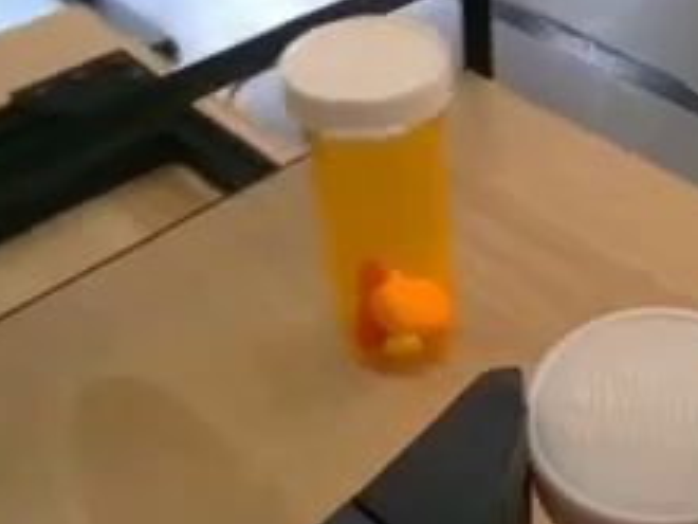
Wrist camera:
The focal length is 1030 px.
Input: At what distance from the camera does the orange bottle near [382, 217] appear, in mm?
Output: 177
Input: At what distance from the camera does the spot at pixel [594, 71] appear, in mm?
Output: 2108
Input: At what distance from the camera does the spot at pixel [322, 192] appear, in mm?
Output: 176
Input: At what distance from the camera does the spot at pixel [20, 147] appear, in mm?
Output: 513
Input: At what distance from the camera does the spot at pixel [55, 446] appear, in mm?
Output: 192
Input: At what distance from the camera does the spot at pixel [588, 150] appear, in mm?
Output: 238
